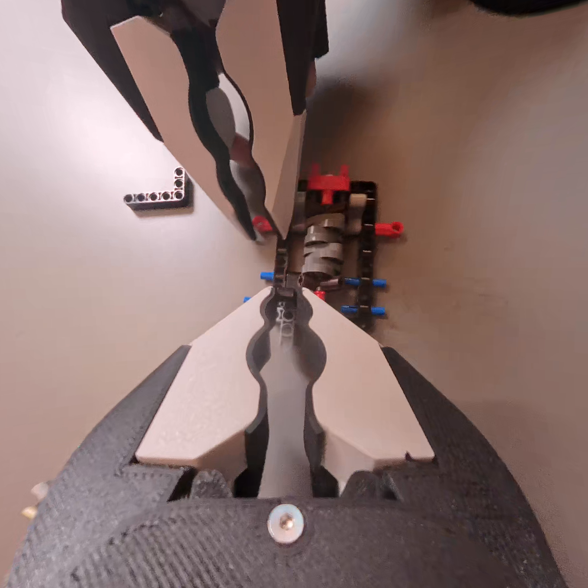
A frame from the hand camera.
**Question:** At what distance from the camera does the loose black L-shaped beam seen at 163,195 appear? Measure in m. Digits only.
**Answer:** 0.193

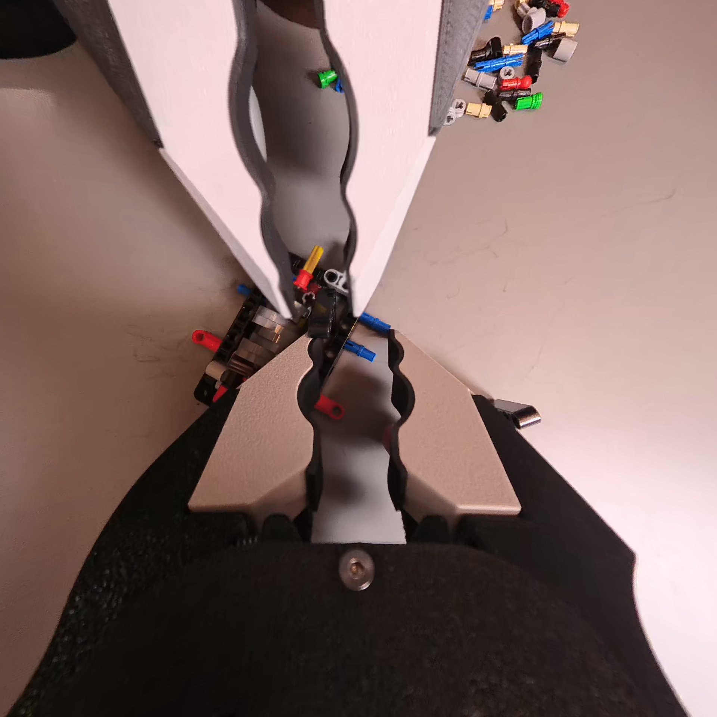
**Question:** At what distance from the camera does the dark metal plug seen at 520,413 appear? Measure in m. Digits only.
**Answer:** 0.114

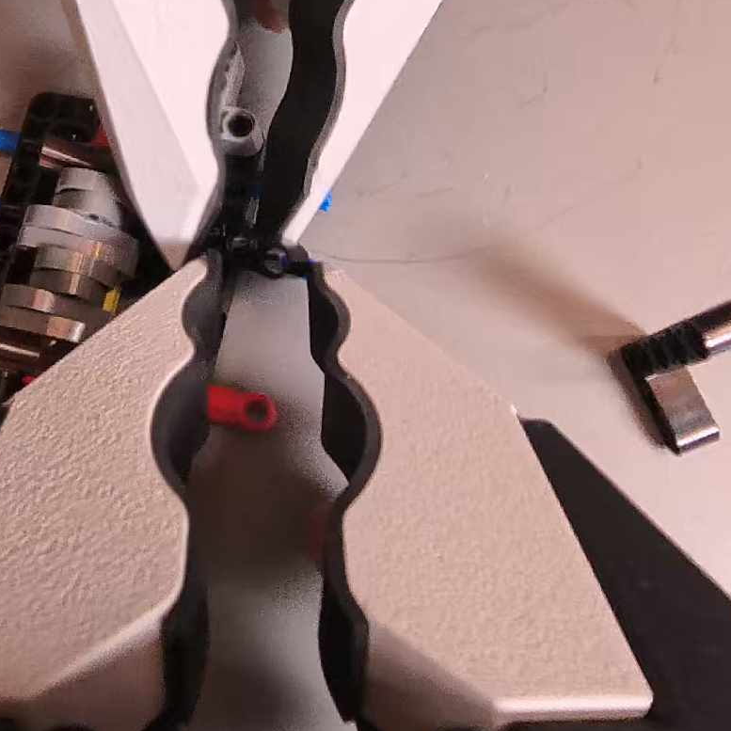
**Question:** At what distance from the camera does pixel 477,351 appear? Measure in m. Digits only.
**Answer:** 0.163

